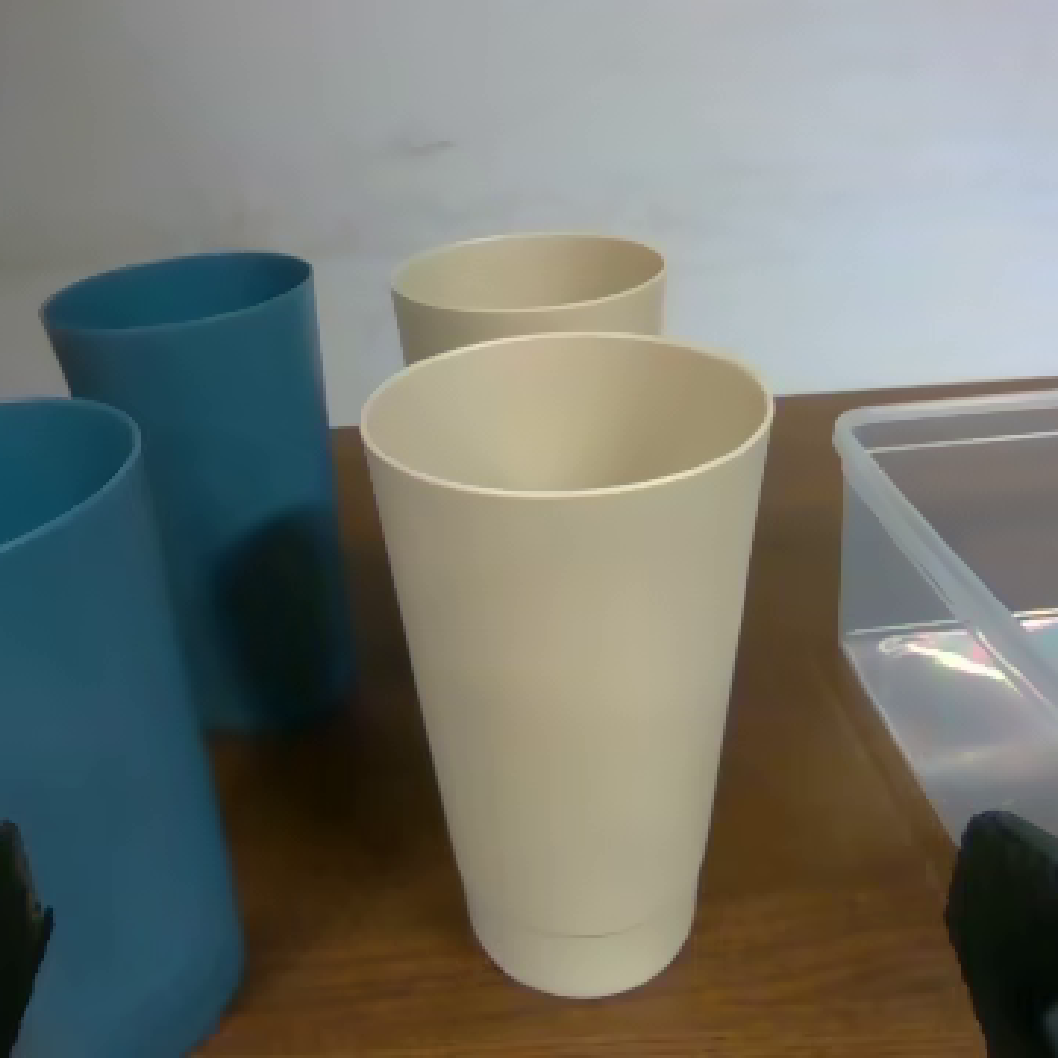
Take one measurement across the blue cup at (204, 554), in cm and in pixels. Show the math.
True size: about 17.8 cm
Endpoints: (173, 260), (223, 728)
Apparent size = sqrt((223 - 173)^2 + (728 - 260)^2) = 471 px
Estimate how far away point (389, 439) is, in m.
0.218
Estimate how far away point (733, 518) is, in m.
0.190
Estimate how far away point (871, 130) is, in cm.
55.0
